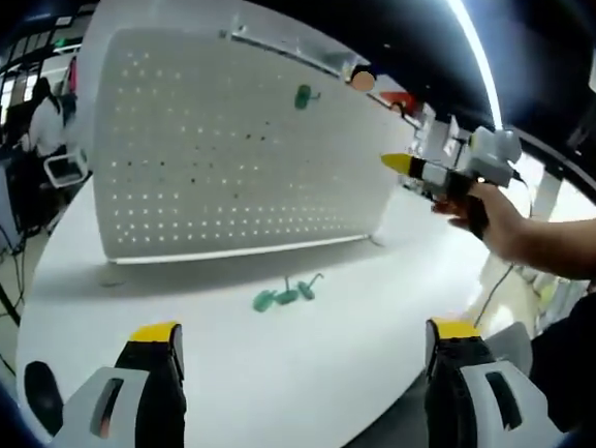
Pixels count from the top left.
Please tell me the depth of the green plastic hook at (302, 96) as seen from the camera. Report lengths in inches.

12.8

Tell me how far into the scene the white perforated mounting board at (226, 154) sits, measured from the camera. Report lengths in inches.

12.4

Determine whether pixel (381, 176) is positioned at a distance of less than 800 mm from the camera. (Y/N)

Y

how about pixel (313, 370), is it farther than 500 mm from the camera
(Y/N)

N

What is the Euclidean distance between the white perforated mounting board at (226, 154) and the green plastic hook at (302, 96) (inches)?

6.2

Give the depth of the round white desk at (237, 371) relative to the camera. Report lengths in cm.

22.0

